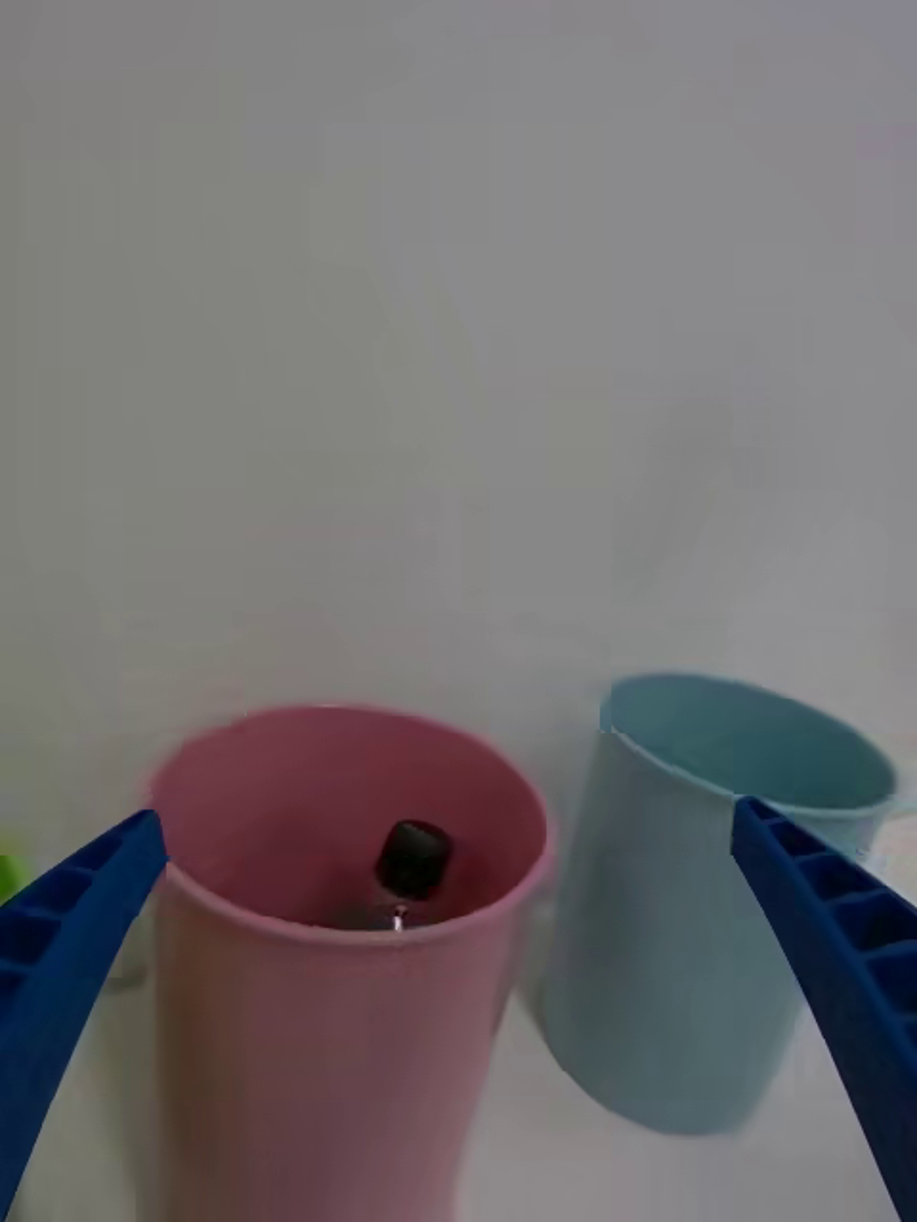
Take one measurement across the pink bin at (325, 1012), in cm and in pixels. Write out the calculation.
Actual span ≈ 13.1 cm
Opposite edges: (157, 964), (512, 964)
Span in the image = 512 - 157 = 355 px
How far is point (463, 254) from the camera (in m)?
0.40
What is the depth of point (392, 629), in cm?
44.7
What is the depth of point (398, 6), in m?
0.37
